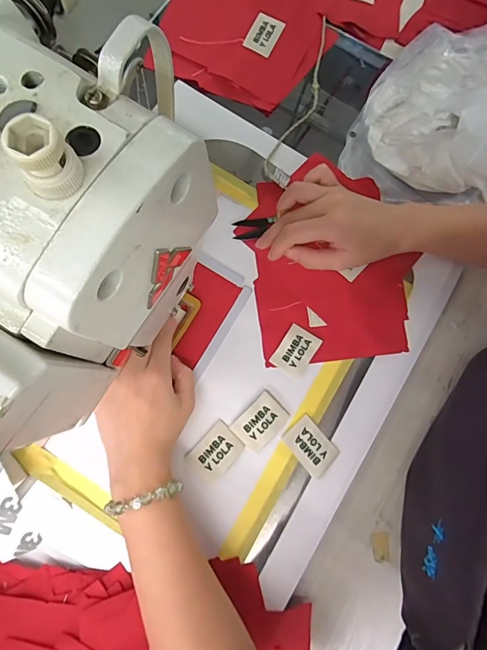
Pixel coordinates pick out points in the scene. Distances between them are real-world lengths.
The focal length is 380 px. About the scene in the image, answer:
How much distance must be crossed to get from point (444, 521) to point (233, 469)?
17.3 centimetres

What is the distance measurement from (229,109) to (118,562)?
0.483 metres

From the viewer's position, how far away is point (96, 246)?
0.425 ft

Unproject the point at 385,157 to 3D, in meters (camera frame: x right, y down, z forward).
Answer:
(0.150, -0.179, 0.403)

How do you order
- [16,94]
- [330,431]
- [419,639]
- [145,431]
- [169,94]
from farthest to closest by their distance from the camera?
[330,431], [145,431], [419,639], [169,94], [16,94]

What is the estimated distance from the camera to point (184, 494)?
360 millimetres

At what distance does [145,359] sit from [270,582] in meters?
0.234

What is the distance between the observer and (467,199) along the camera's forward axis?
1.473 ft

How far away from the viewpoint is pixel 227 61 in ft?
1.413

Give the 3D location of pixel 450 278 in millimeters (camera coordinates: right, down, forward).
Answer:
(227, -52, 428)

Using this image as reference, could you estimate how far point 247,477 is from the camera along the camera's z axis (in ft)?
1.207

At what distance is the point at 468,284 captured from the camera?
435 mm

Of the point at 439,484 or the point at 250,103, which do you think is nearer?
the point at 439,484

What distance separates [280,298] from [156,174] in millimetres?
272

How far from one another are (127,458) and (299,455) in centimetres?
16.1

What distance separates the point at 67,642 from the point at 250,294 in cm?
33.2

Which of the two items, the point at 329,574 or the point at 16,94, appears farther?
the point at 329,574

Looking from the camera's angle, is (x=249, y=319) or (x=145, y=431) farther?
(x=249, y=319)

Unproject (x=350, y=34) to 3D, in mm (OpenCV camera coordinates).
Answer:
(137, -373, 476)

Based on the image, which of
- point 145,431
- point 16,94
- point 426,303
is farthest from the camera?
point 426,303

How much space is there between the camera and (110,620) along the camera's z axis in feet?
1.056

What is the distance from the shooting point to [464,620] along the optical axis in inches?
9.18

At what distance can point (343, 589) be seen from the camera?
385mm
